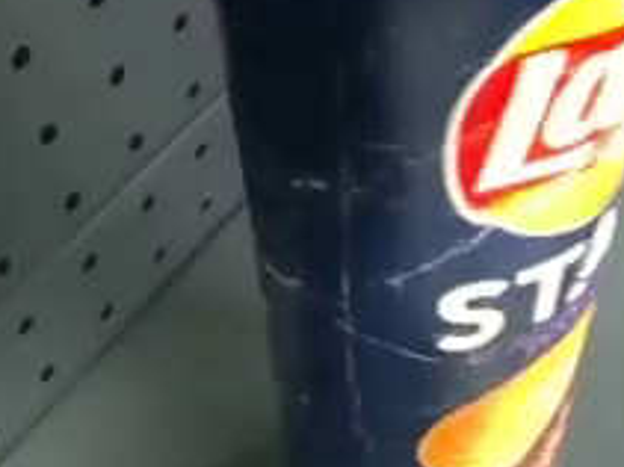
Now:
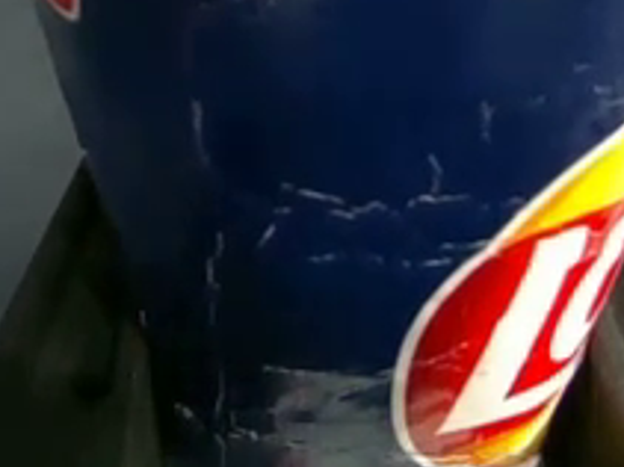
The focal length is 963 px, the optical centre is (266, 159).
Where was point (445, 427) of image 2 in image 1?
on the gripper
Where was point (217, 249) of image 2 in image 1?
on the gripper
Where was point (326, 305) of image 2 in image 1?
on the gripper
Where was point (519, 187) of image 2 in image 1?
on the gripper
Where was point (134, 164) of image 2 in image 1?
on the gripper
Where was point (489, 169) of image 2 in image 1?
on the gripper
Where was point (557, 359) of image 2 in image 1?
on the gripper
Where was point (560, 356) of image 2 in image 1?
on the gripper
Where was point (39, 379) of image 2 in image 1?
on the gripper
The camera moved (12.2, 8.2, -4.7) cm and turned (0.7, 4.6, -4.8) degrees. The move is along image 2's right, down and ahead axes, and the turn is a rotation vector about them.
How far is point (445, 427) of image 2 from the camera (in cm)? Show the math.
In image 1: it moves with the camera, so can't triangulate
Depth by eye: about 7.9 cm
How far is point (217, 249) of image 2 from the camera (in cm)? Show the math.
In image 1: it moves with the camera, so can't triangulate
Depth by eye: about 6.9 cm
